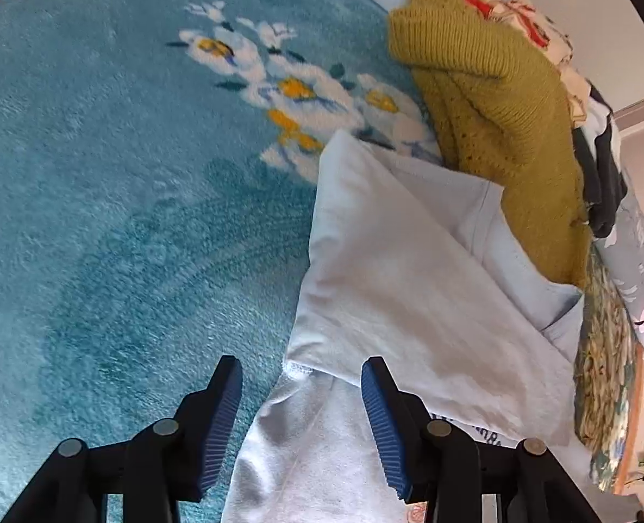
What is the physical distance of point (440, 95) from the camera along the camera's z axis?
0.252 metres

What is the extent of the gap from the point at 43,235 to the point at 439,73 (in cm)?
30.6

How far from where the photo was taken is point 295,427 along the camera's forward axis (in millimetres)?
137

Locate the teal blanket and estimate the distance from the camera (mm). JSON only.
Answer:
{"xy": [48, 219], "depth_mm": 118}

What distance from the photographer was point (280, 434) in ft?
0.439

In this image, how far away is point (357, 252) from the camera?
0.163 metres

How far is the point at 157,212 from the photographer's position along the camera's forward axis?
0.146 meters

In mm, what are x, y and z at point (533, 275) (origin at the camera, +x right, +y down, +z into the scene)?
(184, 10, 248)

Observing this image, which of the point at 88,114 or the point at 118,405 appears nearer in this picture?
the point at 118,405

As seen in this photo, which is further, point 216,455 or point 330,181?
point 330,181

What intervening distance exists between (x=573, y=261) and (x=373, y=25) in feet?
1.066

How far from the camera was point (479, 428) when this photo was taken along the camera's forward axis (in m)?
0.203

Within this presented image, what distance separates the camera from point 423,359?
0.181m

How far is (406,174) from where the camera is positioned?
0.214 metres

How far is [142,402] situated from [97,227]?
83 millimetres

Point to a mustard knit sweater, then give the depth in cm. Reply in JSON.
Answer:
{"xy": [493, 110], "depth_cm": 21.9}

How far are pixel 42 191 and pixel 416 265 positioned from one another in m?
0.205

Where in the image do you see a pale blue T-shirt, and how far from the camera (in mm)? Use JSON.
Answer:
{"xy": [407, 285], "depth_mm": 179}

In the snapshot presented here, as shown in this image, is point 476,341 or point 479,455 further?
point 476,341

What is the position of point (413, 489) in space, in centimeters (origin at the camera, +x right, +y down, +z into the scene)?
(2.2, 5.2, 6.2)
